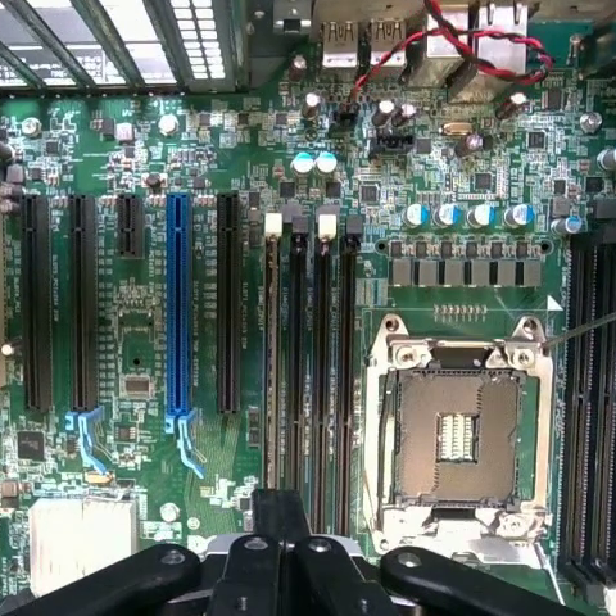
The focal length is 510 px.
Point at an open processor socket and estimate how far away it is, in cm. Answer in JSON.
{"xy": [456, 438], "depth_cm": 21.2}
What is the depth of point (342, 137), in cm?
20.8
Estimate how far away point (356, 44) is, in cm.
18.9
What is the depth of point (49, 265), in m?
0.21
